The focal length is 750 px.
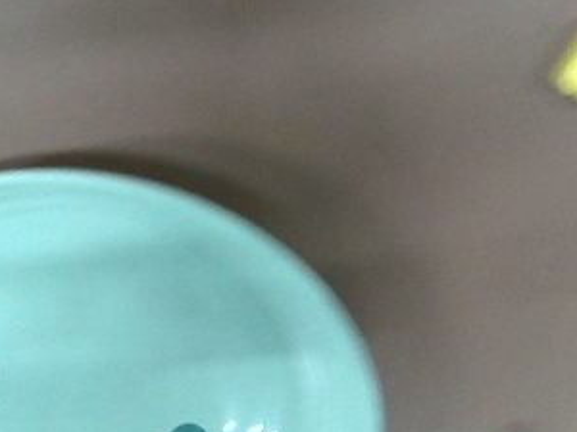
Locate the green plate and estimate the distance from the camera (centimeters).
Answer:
(10, 352), 24.1 centimeters

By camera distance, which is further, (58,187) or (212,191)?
(212,191)

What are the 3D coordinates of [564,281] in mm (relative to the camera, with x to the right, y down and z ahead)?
(92, 22, 256)

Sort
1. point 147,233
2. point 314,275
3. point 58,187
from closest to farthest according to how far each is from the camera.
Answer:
point 58,187, point 147,233, point 314,275

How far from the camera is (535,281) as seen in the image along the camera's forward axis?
0.255 metres

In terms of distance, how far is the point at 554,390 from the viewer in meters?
0.276

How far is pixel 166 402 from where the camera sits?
256mm

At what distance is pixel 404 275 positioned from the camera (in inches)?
9.80

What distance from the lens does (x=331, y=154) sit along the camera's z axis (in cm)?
22.9

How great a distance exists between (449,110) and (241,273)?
0.262ft

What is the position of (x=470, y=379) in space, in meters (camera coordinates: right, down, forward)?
(0.064, 0.058, 0.270)

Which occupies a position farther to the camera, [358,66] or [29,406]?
[29,406]

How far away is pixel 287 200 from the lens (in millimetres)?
234

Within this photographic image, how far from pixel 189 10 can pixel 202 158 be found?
4.4cm

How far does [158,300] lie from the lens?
9.36 inches

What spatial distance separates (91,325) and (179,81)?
8.5 cm

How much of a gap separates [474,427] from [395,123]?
0.406 ft

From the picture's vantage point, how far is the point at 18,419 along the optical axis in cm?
25.2
